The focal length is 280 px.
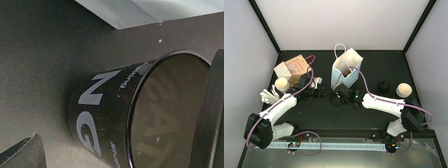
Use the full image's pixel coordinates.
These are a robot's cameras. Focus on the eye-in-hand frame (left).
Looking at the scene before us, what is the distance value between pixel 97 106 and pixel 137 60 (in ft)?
0.330

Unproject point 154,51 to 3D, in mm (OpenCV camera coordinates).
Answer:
(43, -32, 272)

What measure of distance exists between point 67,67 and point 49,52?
1.8 cm

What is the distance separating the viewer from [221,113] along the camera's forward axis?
11.1 cm

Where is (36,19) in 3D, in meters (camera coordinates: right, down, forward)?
(-0.055, -0.047, 0.204)

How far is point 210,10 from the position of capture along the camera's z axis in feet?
0.552

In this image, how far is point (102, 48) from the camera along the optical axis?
236 mm

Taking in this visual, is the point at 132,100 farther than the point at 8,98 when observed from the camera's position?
No

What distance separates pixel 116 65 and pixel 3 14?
9.9 centimetres

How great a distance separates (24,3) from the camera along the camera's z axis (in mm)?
199

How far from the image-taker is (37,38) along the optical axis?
0.673ft

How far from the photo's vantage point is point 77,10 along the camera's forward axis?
22.2 cm

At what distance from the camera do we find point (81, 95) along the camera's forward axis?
198mm

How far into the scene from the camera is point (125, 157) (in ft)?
0.463

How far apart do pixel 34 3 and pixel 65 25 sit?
0.091 feet

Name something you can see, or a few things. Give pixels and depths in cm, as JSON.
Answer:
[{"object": "lid", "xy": [222, 134], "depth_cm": 11.2}, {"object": "black paper cup", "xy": [100, 113], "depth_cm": 16.4}]

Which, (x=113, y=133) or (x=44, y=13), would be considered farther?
(x=44, y=13)
